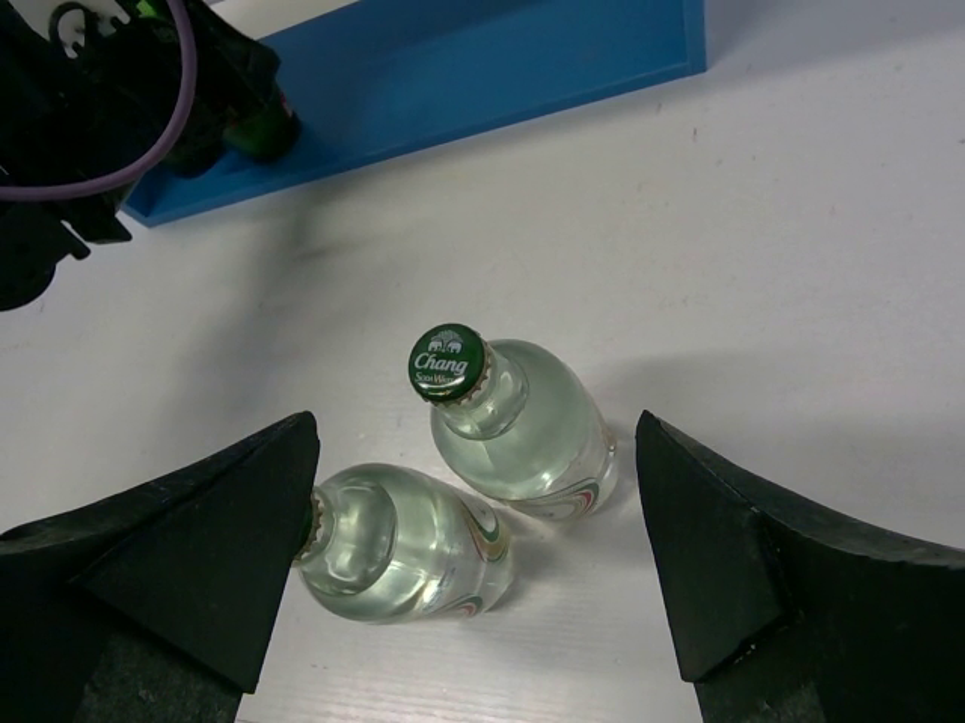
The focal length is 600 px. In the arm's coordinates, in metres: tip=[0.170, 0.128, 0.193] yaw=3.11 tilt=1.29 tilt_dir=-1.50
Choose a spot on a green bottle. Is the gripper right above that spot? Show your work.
Green bottle: at (520, 430)
Where the gripper would land: (614, 524)
Gap right in the image: about -0.010 m
Gap up in the image: about 0.019 m
Image right, in the arm's axes = (cos(yaw), sin(yaw)) = (cos(3.11), sin(3.11)) = (-1.000, 0.032)
Image up, in the arm's axes = (-sin(yaw), cos(yaw)) = (-0.032, -1.000)
Move = gap right * image right + gap up * image up = -0.010 * (-1.000, 0.032) + 0.019 * (-0.032, -1.000) = (0.009, -0.019) m
Goal = tip + move = (0.170, 0.128) + (0.009, -0.019) = (0.179, 0.109) m
Length of the move = sqrt(0.009^2 + (-0.019)^2) = 0.021 m
Lined up (within 0.02 m)? 0.021 >= 0.02, so no
